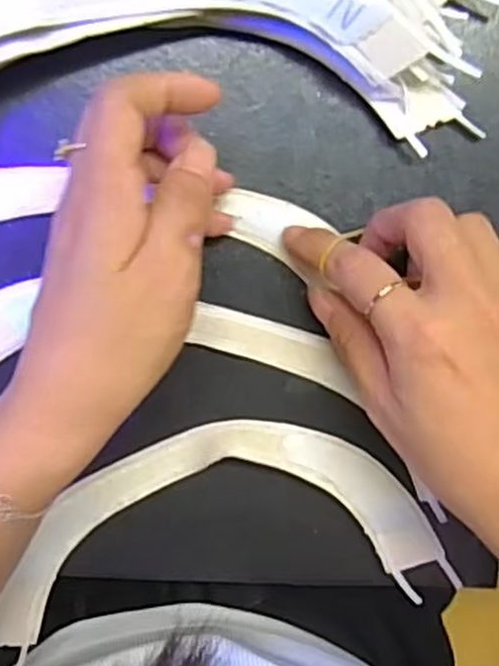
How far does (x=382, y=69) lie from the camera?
302 mm

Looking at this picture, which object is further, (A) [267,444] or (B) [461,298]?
(A) [267,444]

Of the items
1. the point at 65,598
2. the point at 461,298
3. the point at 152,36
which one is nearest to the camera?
the point at 461,298

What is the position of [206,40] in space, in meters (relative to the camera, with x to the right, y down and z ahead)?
(-0.019, -0.126, 0.317)

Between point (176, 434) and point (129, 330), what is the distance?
0.369ft

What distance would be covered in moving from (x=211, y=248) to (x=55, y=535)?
151 millimetres

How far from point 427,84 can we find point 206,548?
0.229 meters

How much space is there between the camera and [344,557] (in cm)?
34.7

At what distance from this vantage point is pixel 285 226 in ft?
1.062

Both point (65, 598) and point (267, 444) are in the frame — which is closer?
point (267, 444)

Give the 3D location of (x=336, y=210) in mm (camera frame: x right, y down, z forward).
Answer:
(38, -54, 328)

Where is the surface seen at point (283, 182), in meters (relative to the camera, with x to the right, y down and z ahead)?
(0.015, -0.066, 0.325)

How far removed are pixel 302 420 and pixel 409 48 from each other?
0.163m

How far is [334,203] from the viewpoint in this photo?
0.328 meters

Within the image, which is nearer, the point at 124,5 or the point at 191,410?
the point at 124,5

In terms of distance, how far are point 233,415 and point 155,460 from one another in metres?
0.041

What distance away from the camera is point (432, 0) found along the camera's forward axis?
297 millimetres

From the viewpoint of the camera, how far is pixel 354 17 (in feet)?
0.958

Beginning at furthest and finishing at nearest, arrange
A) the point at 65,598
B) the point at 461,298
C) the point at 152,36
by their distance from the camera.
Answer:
the point at 65,598 → the point at 152,36 → the point at 461,298

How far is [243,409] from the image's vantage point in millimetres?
337

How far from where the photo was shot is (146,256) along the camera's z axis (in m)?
0.239

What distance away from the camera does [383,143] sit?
1.074 feet
